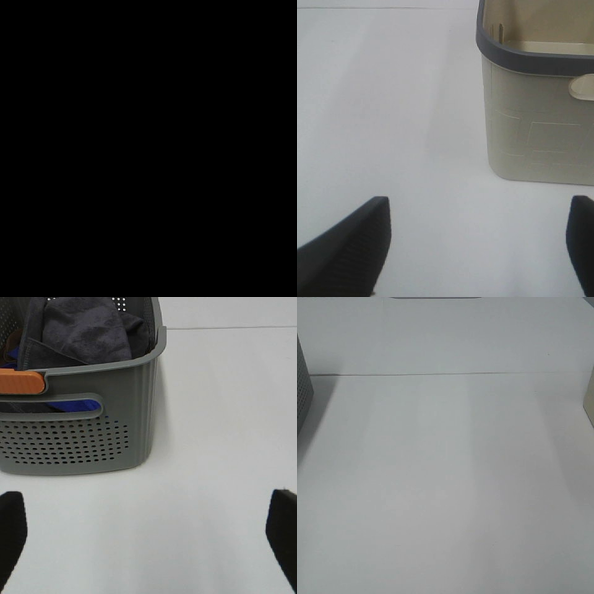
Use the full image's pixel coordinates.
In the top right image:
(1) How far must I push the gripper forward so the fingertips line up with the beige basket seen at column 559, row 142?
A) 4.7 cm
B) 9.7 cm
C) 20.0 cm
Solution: C
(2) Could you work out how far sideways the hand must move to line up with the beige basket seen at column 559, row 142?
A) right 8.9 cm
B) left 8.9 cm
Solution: A
